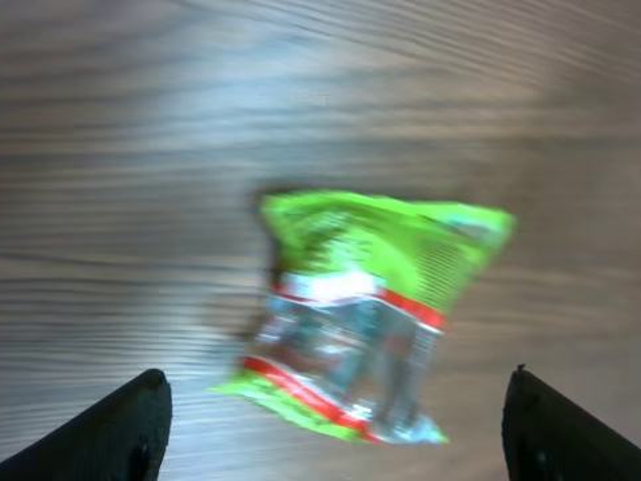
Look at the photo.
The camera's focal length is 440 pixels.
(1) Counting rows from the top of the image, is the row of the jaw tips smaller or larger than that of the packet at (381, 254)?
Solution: larger
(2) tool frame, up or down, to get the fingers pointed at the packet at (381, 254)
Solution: down
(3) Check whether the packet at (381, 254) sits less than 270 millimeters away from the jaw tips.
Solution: yes
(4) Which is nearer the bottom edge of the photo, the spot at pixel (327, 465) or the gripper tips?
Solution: the spot at pixel (327, 465)
